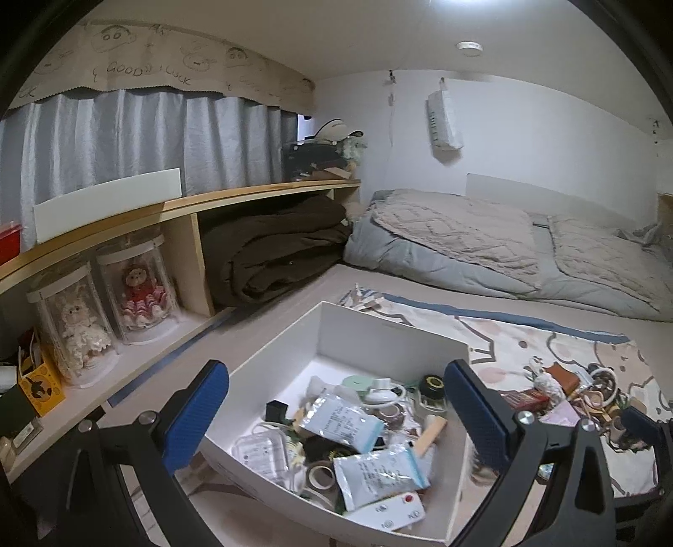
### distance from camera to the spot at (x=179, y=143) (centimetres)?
65.1 centimeters

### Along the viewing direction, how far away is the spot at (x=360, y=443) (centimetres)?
27.3 centimeters

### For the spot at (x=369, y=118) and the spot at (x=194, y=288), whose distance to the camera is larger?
the spot at (x=369, y=118)

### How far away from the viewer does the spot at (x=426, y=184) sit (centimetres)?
116.3 centimeters

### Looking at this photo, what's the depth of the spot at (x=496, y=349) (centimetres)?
49.0 centimeters

